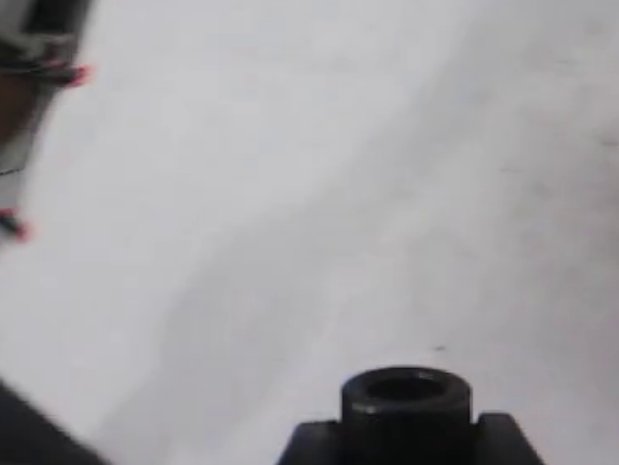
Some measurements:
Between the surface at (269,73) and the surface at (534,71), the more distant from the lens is the surface at (269,73).
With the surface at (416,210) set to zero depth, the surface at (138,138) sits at 22.0 cm.
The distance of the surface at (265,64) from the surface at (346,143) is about 11.7 cm.
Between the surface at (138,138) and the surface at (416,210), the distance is 30.2 cm.
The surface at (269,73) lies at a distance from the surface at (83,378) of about 26.3 cm.
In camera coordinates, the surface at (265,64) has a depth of 60.0 cm.
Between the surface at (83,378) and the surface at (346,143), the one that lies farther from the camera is the surface at (83,378).
